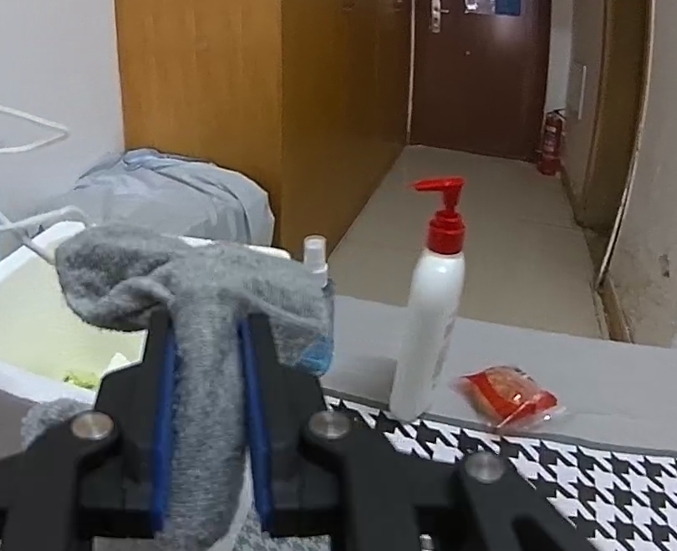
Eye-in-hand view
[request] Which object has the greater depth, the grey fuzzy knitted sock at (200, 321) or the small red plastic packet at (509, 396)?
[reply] the small red plastic packet
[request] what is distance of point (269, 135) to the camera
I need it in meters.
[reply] 1.454 m
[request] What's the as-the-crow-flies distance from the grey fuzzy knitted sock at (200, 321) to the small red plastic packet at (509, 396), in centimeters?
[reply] 37.2 cm
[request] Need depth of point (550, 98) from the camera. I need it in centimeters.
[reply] 340.5 cm
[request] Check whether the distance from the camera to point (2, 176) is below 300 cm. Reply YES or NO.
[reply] YES
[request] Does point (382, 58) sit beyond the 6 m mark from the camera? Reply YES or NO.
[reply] NO
